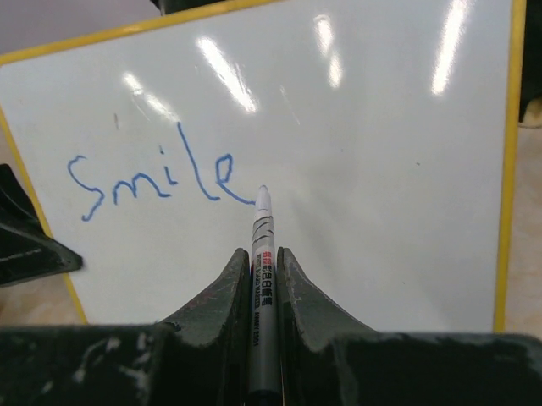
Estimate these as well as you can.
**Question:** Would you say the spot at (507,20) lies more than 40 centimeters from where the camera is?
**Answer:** No.

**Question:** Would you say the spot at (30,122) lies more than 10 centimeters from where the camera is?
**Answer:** Yes.

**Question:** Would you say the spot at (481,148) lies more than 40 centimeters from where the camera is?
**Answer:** No.

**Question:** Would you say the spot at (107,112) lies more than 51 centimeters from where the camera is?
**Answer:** No.

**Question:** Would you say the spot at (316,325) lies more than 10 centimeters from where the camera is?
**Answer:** No.

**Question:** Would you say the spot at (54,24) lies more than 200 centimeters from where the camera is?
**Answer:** No.

